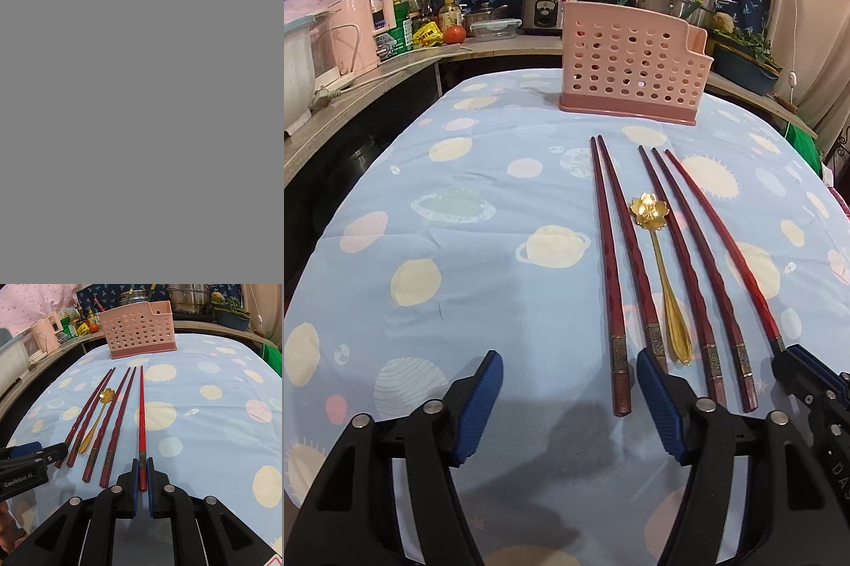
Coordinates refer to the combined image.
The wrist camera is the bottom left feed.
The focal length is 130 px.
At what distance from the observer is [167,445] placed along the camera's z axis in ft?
0.448

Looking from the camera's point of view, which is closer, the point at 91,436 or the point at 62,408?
the point at 91,436

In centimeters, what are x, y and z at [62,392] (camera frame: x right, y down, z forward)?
(-19.1, -8.0, 28.0)

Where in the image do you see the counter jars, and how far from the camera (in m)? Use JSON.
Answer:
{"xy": [77, 325], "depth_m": 0.762}

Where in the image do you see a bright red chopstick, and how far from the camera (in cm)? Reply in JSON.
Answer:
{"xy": [142, 414], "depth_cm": 16.9}

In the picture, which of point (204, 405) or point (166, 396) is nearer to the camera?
point (204, 405)

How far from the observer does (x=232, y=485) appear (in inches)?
3.62

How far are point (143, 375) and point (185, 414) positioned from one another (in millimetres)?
126

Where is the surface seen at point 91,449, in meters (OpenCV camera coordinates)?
(-0.060, 0.029, 0.152)

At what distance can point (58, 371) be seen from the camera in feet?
1.858

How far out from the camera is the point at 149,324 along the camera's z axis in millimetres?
260

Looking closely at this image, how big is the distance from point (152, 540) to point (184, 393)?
0.182 meters

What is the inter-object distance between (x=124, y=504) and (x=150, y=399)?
0.150 metres

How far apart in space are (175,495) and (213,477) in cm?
6.0

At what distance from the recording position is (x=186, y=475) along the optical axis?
112 mm

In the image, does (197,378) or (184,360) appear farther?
(184,360)

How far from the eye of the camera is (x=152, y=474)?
3.55 inches

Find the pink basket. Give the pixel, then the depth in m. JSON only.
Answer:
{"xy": [140, 330], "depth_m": 0.275}

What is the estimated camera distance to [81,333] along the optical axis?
76.3cm

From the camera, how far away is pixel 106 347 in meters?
0.476
